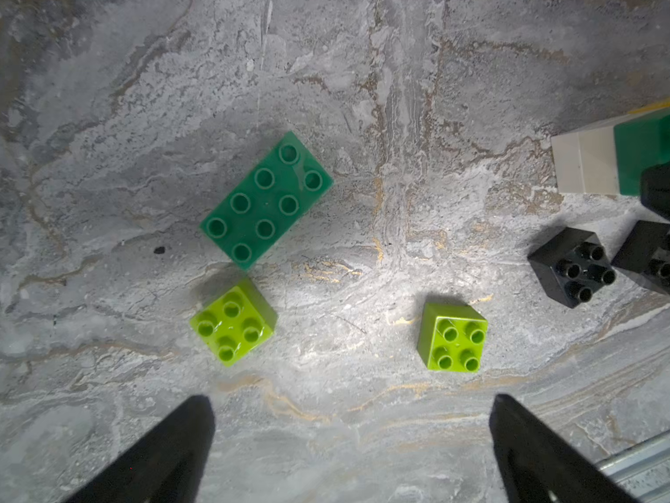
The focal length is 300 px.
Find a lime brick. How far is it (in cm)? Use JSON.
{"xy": [236, 322], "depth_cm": 15.6}
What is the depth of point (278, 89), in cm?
15.5
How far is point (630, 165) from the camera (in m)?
0.136
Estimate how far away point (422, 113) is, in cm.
16.4
